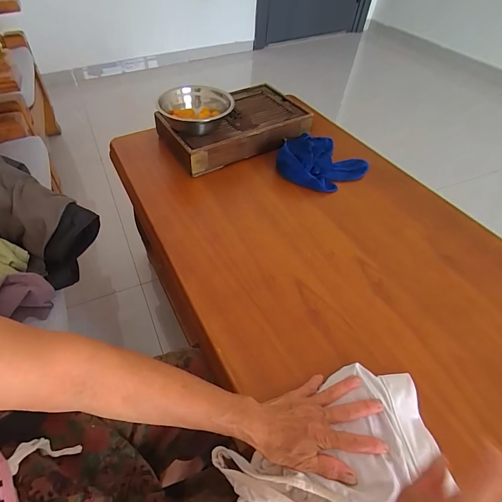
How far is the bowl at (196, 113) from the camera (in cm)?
73.0
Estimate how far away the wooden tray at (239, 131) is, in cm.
77.4
